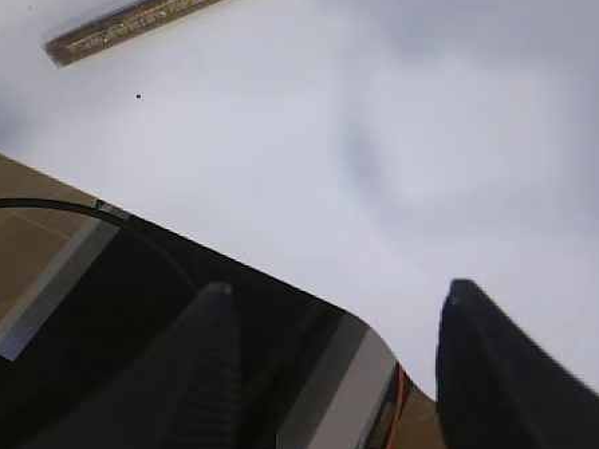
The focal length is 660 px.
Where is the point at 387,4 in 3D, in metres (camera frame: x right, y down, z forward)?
(0.041, -0.102, 0.296)

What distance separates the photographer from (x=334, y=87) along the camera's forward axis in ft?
1.02

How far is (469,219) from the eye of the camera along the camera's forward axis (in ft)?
1.02

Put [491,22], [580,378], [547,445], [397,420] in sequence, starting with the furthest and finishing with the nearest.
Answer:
1. [397,420]
2. [580,378]
3. [491,22]
4. [547,445]

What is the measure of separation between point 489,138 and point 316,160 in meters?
0.08

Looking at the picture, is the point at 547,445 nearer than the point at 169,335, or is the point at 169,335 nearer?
the point at 547,445

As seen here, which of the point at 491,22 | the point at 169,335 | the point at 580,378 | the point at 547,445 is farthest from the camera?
the point at 580,378

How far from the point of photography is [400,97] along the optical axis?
305mm

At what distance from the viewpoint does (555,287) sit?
1.012 ft

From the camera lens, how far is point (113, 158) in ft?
1.14

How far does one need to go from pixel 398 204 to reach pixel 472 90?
0.212 ft

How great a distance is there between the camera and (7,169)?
1.32 metres

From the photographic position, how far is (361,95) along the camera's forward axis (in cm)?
30.9

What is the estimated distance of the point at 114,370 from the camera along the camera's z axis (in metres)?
0.53

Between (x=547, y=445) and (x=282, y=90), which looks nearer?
(x=547, y=445)

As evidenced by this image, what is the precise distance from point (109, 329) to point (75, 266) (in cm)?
19.8

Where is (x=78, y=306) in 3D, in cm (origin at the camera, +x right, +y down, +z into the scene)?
(-20.8, 7.6, 64.9)

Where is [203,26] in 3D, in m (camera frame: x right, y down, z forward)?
(-0.048, -0.098, 0.320)

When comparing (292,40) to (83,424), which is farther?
(292,40)

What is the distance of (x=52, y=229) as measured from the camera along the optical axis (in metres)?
1.35

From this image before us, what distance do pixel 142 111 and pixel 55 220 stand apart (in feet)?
3.55

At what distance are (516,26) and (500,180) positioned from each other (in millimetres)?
71

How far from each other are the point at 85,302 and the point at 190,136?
0.36m
